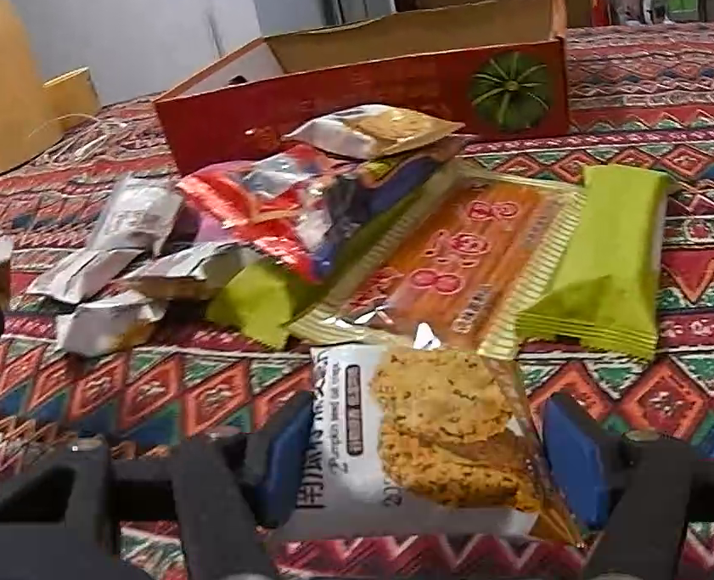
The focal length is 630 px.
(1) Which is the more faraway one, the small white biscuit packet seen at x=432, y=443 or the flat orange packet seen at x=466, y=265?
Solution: The flat orange packet
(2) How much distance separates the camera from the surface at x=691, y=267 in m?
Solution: Around 0.260m
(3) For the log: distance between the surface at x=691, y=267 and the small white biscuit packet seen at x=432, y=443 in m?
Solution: Around 0.196m
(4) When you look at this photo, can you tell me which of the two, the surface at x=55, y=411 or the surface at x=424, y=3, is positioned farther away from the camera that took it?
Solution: The surface at x=424, y=3
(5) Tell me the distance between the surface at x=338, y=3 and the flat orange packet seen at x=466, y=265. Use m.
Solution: Around 4.025m
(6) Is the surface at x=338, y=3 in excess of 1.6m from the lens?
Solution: Yes
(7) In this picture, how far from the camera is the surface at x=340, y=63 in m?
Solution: Around 0.659m
